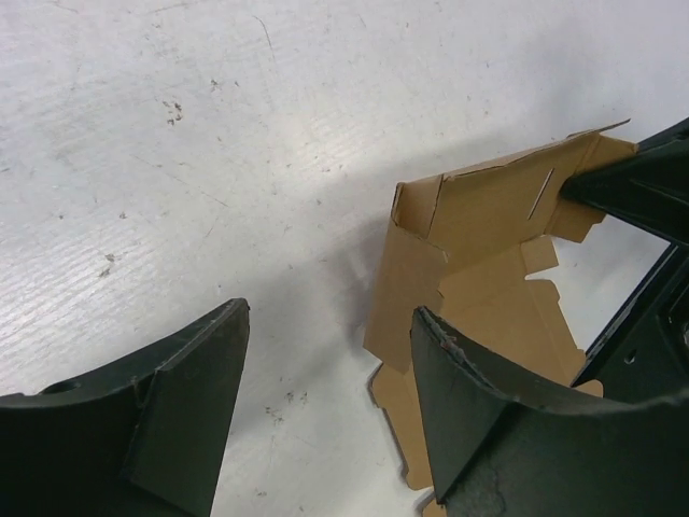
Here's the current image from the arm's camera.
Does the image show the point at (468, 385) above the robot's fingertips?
No.
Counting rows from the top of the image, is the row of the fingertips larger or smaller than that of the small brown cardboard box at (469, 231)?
The row number is larger for the fingertips.
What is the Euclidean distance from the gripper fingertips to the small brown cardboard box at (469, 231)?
12.2 cm, roughly.
